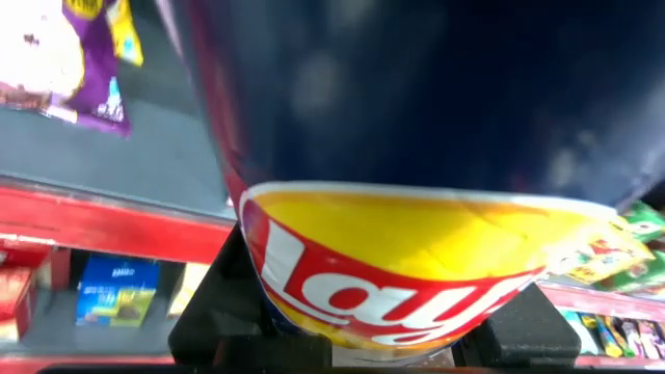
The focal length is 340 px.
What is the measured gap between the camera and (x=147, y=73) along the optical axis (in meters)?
0.366

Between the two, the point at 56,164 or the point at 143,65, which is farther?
the point at 143,65

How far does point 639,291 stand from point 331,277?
88.0cm

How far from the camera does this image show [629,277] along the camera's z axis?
0.580m

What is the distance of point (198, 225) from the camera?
29.1 cm

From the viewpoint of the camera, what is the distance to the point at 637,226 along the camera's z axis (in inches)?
24.18

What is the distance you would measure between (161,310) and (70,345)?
0.423 ft

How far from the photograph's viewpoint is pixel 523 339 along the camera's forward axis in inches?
2.93

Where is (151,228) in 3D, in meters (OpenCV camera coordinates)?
(-0.145, 0.035, 0.275)

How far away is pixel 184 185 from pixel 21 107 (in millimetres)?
132

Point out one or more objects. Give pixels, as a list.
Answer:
- dark blue chips can (416,135)

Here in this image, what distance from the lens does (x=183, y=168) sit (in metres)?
0.314

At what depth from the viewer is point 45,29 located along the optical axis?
0.758ft

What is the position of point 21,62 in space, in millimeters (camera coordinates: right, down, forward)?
(-214, -84, 237)

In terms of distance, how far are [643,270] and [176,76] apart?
76.2 centimetres

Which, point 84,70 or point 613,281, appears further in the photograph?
point 613,281

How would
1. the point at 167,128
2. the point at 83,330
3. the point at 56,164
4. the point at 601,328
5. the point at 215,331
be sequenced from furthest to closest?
the point at 601,328
the point at 83,330
the point at 167,128
the point at 56,164
the point at 215,331

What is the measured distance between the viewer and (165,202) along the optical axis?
11.19 inches
